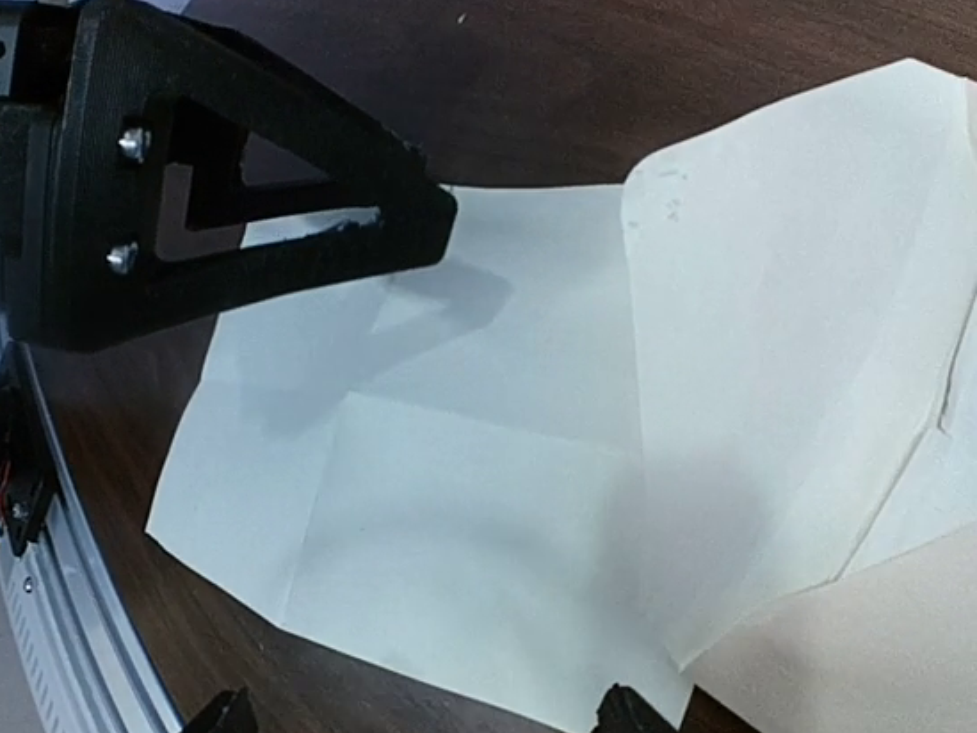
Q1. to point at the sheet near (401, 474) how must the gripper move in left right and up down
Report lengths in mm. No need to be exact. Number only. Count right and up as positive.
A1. (-6, 2)

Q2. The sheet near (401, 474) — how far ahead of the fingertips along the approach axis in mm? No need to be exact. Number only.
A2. 83

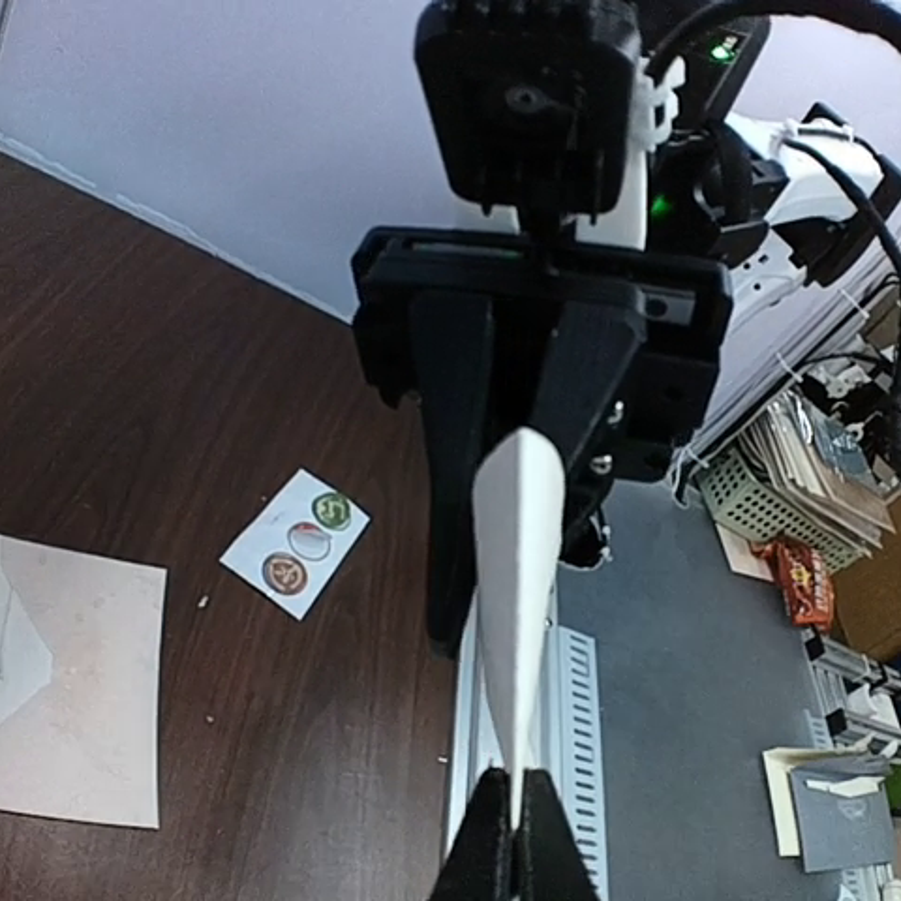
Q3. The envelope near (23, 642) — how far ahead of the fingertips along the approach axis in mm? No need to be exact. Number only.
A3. 139

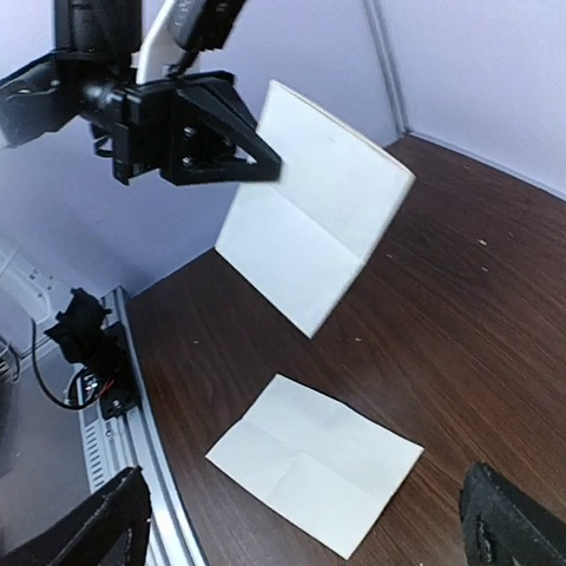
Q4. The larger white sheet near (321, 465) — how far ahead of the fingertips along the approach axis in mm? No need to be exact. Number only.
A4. 216

